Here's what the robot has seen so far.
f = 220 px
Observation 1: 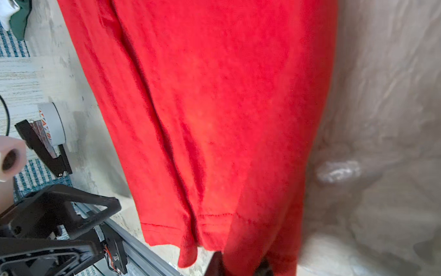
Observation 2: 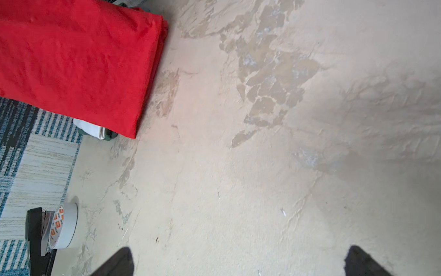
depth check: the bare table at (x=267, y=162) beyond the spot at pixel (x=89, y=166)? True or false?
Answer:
false
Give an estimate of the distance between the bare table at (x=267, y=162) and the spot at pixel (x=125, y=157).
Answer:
30.9 cm
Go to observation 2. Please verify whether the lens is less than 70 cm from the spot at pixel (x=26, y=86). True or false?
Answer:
true
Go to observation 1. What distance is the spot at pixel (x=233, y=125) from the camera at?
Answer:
Its depth is about 10.6 cm.
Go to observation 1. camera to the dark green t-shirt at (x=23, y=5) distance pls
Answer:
The dark green t-shirt at (x=23, y=5) sits about 40.1 cm away.
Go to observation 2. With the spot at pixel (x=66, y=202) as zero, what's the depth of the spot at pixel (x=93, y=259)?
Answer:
Close to -18.6 cm.
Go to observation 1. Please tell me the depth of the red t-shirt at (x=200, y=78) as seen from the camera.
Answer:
Around 11.4 cm.
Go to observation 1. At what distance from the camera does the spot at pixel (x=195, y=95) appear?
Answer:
About 12.1 cm from the camera.
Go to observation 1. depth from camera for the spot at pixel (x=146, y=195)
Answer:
The depth is 21.6 cm.
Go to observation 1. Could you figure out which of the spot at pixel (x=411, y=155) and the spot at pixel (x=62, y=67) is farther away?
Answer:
The spot at pixel (x=62, y=67), by depth.
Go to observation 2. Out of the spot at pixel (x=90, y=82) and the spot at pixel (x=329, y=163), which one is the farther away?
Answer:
The spot at pixel (x=90, y=82) is more distant.
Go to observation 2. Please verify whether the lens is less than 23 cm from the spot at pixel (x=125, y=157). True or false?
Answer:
false
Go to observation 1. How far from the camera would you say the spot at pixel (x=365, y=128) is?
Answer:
7.3 cm or so.
